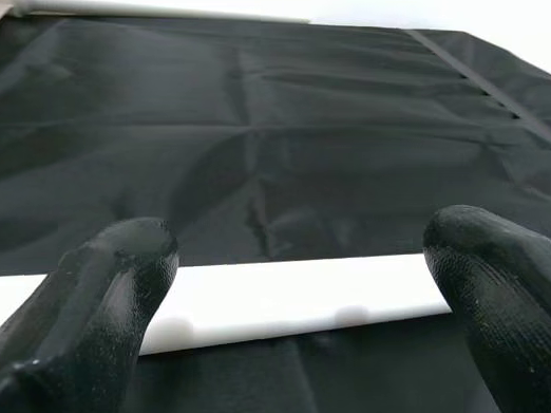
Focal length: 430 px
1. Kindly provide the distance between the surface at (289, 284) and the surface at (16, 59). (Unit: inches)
14.0 inches
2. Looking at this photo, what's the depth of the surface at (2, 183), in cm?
23.5 centimetres
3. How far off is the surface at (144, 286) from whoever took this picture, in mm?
79 millimetres
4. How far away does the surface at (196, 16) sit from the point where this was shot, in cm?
57.2 centimetres
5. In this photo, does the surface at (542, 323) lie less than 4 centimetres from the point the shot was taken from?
No
